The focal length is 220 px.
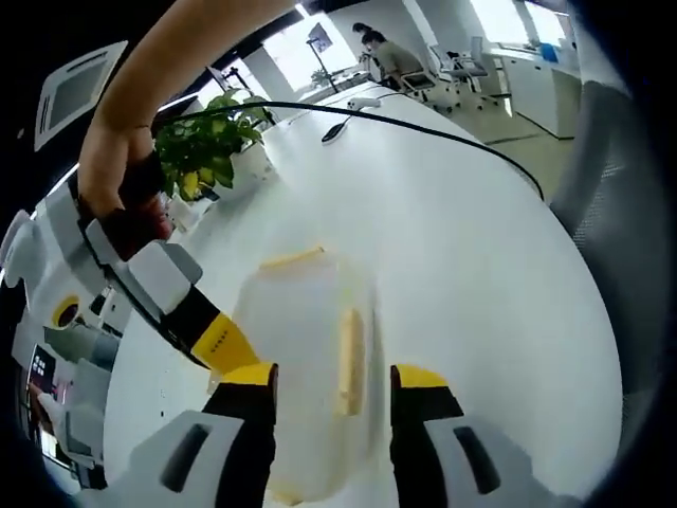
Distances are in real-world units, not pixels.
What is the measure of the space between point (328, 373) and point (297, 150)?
2.207ft

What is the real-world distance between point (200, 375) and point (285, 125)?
1440 mm

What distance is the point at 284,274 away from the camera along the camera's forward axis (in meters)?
0.30

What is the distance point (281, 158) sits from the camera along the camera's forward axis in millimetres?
686

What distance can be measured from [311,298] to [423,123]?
462mm

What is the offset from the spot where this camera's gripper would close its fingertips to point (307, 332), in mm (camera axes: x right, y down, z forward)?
(-27, 24, 101)

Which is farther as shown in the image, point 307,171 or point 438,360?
point 307,171

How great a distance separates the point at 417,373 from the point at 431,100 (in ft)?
11.54

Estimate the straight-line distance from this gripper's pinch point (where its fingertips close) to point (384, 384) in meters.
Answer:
0.07

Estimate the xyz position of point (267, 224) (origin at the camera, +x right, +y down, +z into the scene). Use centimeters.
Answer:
(-13.2, -7.2, 41.5)

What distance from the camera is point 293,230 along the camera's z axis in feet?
1.18

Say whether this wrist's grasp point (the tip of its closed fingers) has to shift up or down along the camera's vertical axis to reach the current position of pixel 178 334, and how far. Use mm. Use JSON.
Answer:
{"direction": "up", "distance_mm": 18}

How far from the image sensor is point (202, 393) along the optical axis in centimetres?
23.1

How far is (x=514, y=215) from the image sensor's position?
18.8cm

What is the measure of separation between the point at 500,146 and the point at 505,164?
175.7cm

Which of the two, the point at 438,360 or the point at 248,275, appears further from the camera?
the point at 248,275

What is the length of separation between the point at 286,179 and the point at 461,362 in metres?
0.53

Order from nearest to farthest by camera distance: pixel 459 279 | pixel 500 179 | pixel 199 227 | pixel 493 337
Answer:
pixel 493 337, pixel 459 279, pixel 500 179, pixel 199 227

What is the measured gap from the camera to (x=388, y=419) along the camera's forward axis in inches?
5.51

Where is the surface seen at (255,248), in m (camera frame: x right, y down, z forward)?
(-0.144, -0.025, 0.383)

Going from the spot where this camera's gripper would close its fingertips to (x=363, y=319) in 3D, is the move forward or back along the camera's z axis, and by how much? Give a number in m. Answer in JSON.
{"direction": "forward", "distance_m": 0.084}

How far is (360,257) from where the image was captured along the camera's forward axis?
0.26 metres

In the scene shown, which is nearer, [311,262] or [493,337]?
[493,337]

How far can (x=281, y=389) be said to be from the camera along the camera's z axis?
19.5cm

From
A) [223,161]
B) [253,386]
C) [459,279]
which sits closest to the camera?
[253,386]

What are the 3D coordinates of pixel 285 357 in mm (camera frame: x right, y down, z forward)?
(-54, 100, 218)

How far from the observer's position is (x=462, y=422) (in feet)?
0.17
